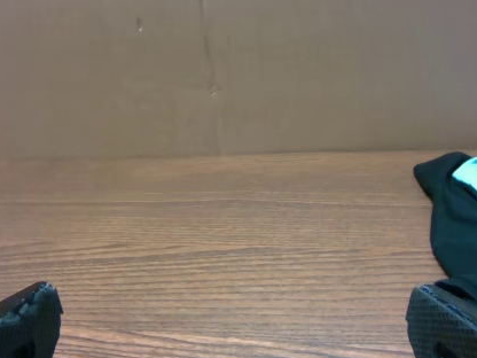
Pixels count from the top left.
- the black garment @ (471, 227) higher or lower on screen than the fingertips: higher
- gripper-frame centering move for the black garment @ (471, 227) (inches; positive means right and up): [9.7, -5.7]
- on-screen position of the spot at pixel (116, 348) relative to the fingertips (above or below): below
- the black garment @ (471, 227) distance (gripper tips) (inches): 15.0
